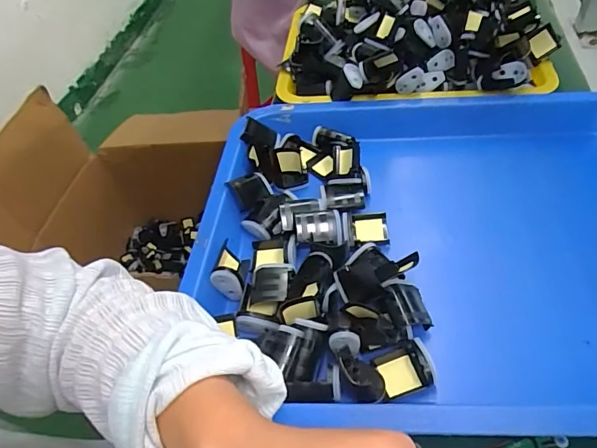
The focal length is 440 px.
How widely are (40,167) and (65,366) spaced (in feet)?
2.60

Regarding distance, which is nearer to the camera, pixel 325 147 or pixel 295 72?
pixel 325 147

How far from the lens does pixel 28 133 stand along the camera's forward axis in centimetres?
95.5

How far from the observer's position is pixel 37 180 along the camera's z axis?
36.96 inches

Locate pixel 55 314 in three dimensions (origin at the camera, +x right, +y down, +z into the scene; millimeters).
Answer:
(-145, 55, 287)

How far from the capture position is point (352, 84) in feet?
1.54

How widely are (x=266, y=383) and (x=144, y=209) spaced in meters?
1.10

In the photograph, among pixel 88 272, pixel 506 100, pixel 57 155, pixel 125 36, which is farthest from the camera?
pixel 125 36

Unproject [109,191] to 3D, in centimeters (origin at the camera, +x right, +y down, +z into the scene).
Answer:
(-49.2, -9.0, 123.1)

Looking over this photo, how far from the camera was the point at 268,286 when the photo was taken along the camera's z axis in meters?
0.35

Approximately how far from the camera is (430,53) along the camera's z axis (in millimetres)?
482

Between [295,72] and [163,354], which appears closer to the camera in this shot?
[163,354]

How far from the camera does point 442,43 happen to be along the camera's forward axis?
476 mm

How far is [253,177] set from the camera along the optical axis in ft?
1.44

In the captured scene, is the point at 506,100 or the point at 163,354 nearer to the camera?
the point at 163,354

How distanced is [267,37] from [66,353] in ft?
3.27

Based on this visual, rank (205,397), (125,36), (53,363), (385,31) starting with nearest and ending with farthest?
(205,397) → (53,363) → (385,31) → (125,36)

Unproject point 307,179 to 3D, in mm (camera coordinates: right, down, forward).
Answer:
(13, -47, 454)

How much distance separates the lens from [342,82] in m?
0.48

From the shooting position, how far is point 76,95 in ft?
6.62

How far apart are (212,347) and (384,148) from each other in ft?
1.05

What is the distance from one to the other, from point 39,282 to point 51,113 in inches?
32.60

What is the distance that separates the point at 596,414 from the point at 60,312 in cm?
33.0
